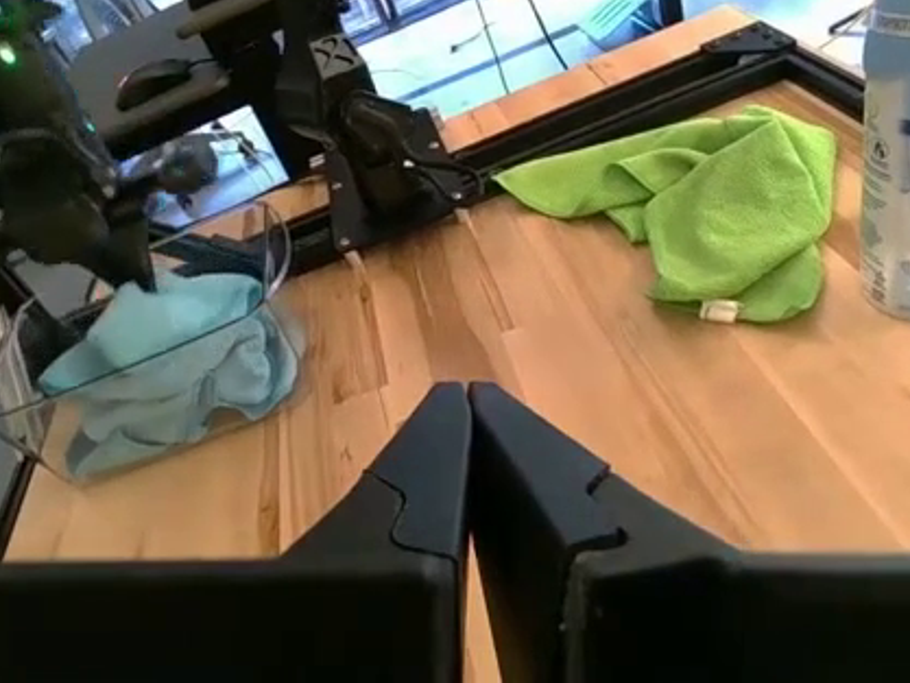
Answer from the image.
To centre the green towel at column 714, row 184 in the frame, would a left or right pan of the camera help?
right
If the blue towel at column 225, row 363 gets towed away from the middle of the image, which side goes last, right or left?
right
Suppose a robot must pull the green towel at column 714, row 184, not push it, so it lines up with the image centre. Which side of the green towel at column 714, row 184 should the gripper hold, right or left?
left
